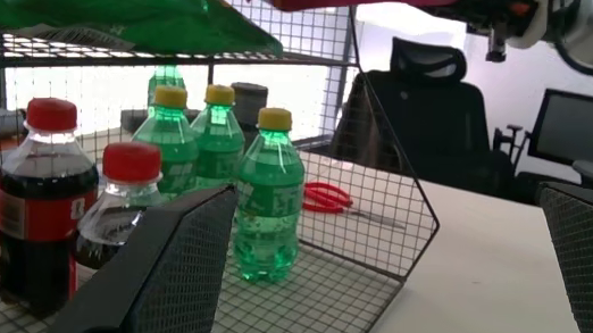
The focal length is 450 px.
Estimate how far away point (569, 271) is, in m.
0.089
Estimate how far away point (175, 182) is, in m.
0.391
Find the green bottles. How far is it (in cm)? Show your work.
Pixel: (260, 202)
Edges: (265, 281), (274, 108)
Size in the image = √((274 - 265)² + (281 - 108)²) = 173 px
True size ≈ 15.7 cm
Depth = focal length × true size / size in the image = 450 × 15.7 / 173 = 40.8 cm
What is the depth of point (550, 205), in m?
0.098
